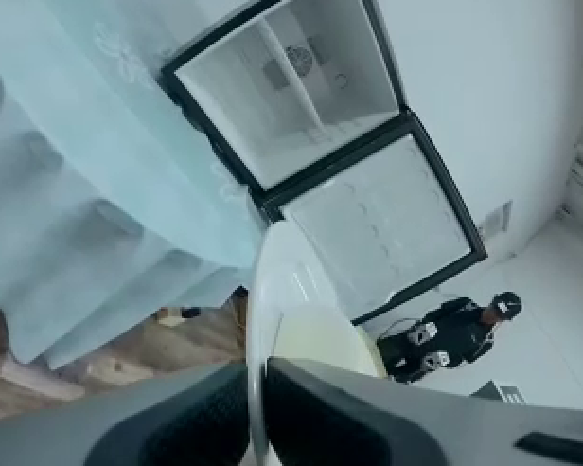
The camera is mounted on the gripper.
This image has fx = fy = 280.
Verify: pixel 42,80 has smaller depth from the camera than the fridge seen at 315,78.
Yes
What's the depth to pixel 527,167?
167.9 cm
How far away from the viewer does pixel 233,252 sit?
47.6 cm
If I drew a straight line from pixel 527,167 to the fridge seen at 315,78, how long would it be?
183.3 cm
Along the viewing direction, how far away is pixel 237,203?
61.2 cm
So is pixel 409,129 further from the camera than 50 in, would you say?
No
